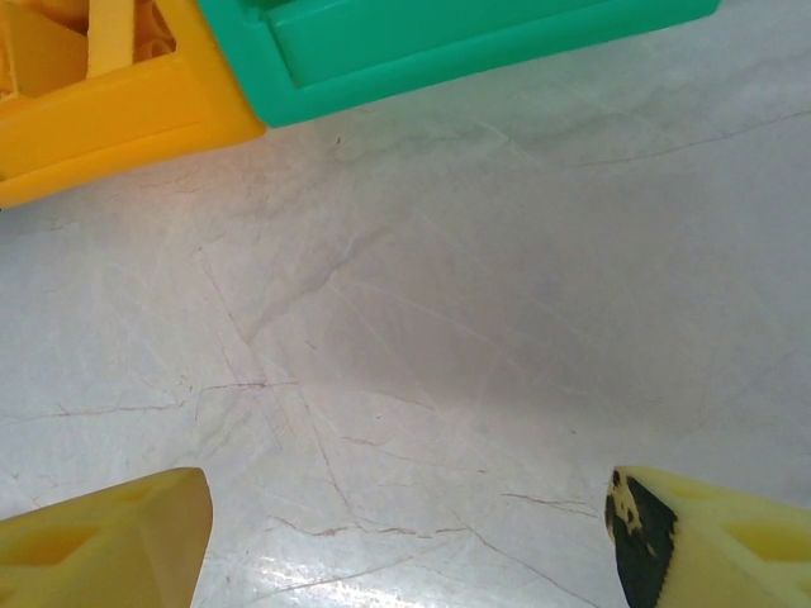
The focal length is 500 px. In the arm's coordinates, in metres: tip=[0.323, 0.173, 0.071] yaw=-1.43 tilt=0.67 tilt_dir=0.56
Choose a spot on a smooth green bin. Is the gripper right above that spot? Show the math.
Smooth green bin: pixel (507, 37)
Going straight down, the gripper lands at: (468, 448)
Gap right in the image ≈ 0.021 m
Gap up in the image ≈ 0.103 m
Image right, in the arm's axes = (cos(yaw), sin(yaw)) = (cos(-1.43), sin(-1.43)) = (0.140, -0.990)
Image up, in the arm's axes = (-sin(yaw), cos(yaw)) = (0.990, 0.140)
Move = gap right · image right + gap up · image up = 0.021 · (0.140, -0.990) + 0.103 · (0.990, 0.140) = (0.105, -0.006) m
New position = tip + move = (0.323, 0.173) + (0.105, -0.006) = (0.428, 0.167) m
Distance to move = √(0.105² + (-0.006)²) = 0.105 m
Lined up (within 0.02 m)? 0.105 ≥ 0.02, so no
